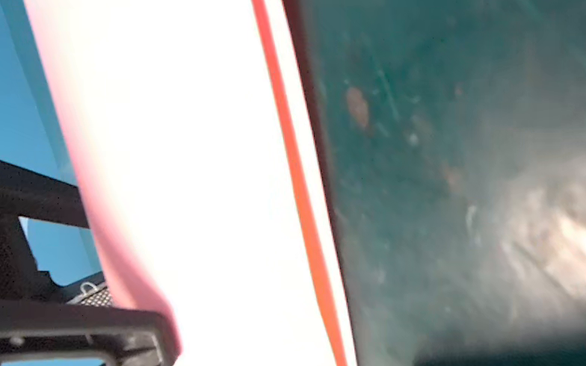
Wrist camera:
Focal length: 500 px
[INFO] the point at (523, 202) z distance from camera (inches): 2.1
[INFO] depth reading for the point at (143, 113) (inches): 4.5
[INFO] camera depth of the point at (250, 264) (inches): 4.2
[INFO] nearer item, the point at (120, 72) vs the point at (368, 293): point at (368, 293)
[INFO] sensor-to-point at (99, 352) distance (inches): 5.0
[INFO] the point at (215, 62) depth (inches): 3.6
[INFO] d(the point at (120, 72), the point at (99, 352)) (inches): 2.3
